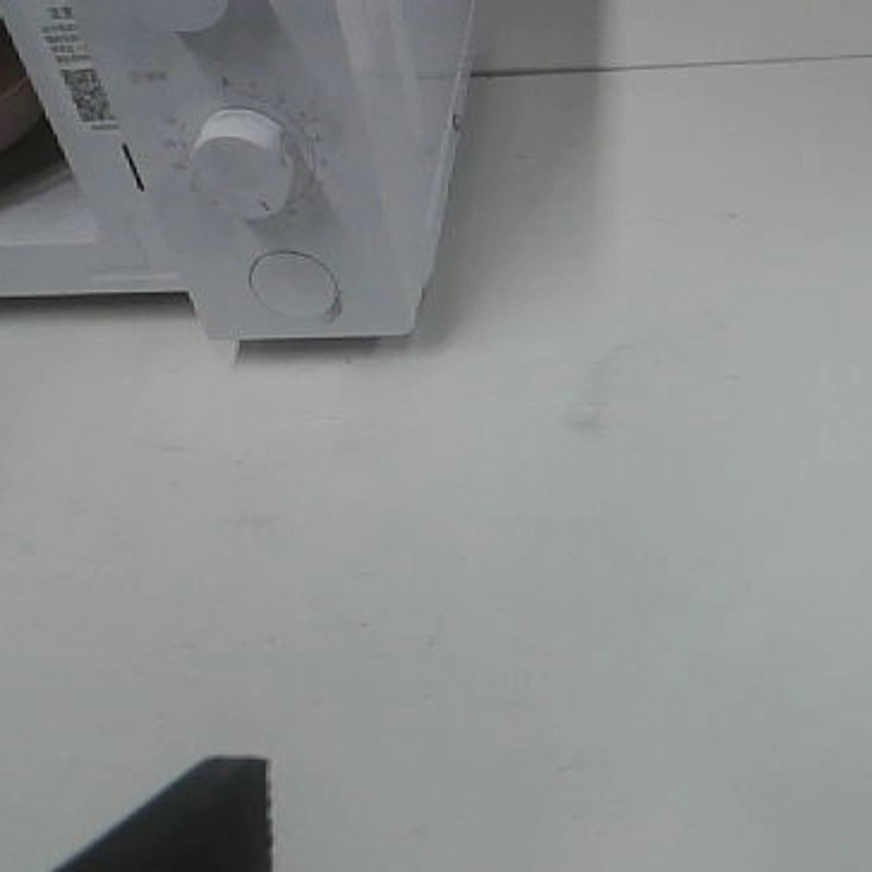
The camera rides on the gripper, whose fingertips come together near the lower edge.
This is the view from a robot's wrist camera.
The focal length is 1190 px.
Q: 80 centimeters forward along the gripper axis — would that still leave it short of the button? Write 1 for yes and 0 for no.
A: 0
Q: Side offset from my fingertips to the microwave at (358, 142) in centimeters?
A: left by 8.7
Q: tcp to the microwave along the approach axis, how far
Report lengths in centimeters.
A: 37.2
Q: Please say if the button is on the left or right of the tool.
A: left
